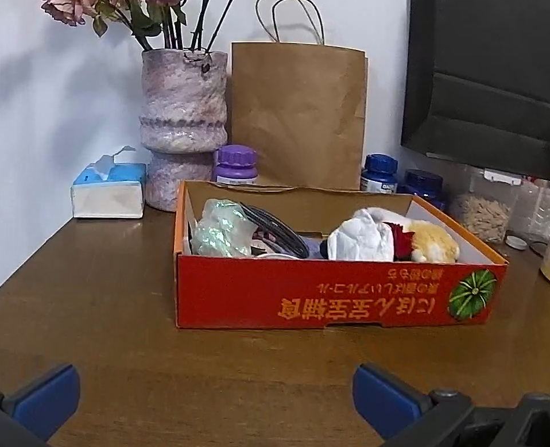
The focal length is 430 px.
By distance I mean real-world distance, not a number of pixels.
What's the as-the-crow-flies distance from the point at <314, 141> to the point at <320, 104>?
0.056 metres

Next: the point at <356, 352> or the point at <320, 104>, which is closer to the camera?
The point at <356, 352>

how much deeper in the frame is the point at <540, 3> than the point at <171, 389>
0.237 metres

What's the distance to the point at <124, 356> from the camera position?
0.305 metres

For this image, determine the depth of the point at <529, 377>.
0.328 metres

So how far away from us is the point at <314, 141> in this picture?
0.623 metres

